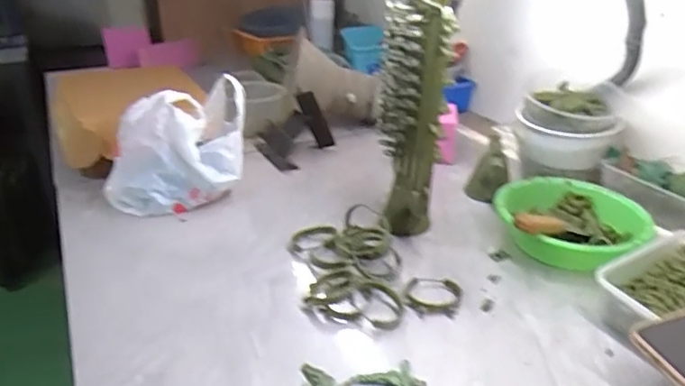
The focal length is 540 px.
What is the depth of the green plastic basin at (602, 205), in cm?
76.1
